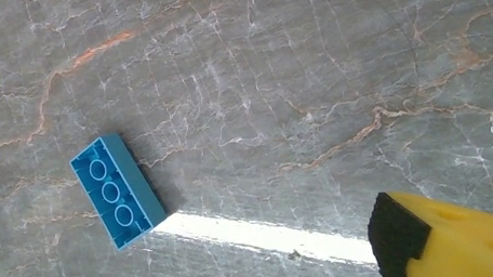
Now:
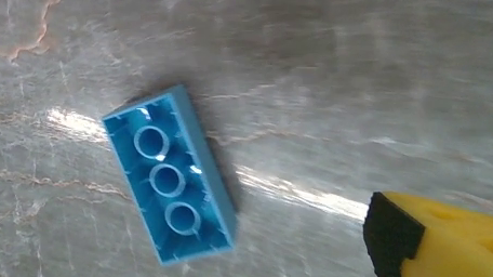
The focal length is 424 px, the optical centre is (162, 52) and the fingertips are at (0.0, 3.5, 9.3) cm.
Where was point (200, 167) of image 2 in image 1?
[124, 178]
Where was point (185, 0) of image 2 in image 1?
[110, 81]
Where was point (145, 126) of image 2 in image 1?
[93, 160]
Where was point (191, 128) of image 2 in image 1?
[121, 156]
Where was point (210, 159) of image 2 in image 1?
[140, 176]
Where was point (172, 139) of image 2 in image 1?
[108, 165]
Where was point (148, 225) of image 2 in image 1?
[106, 224]
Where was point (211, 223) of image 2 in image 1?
[139, 214]
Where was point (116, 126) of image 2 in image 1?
[79, 164]
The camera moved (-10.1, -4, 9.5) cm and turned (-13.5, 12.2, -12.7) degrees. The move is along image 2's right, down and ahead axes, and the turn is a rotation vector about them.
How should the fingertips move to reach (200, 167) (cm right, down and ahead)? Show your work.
Match in image 1: (124, 178)
Lens distortion: small
With the camera's turn undone = (124, 178) rotated by (13.5, -12.2, 12.7) degrees = (17, 57)
Parallax in x = 17 - 200 = -183 px
Pixels from centre = 17 - 162 = -145 px
Depth = (focal length * move right - pixels from centre * move ahead) / parallax = (424 * (-10.1) - (-145) * 9.5) / (-183) = (-4282.4 - (-1377.5)) / (-183) = -2904.9 / (-183) = 15.9 cm
Right of the camera = (x - centre x) * depth / focal length = (200 - 162) * 15.9 / 424 = 1.4 cm
Down from the camera = (y - centre y) * depth / focal length = (167 - 52) * 15.9 / 424 = 4.3 cm
Offset = (right, down, depth) - fingertips = (1.4, 4.3, 15.9) - (0.0, 3.5, 9.3) = (1.4, 0.8, 6.6) cm
Would the fingertips close on that exact spot? no
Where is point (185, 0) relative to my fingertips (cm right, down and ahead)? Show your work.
Match in image 1: (110, 81)
Lens distortion: small
With the camera's turn undone = (110, 81) rotated by (13.5, -12.2, 12.7) degrees = (19, -44)
Parallax in x = 19 - 185 = -166 px
Pixels from centre = 19 - 162 = -143 px
Depth = (focal length * move right - pixels from centre * move ahead) / parallax = (424 * (-10.1) - (-143) * 9.5) / (-166) = (-4282.4 - (-1358.5)) / (-166) = -2923.9 / (-166) = 17.6 cm
Right of the camera = (x - centre x) * depth / focal length = (185 - 162) * 17.6 / 424 = 1.0 cm
Down from the camera = (y - centre y) * depth / focal length = (0 - 52) * 17.6 / 424 = -2.2 cm
Offset = (right, down, depth) - fingertips = (1.0, -2.2, 17.6) - (0.0, 3.5, 9.3) = (1.0, -5.7, 8.3) cm
Would the fingertips close on that exact spot? no
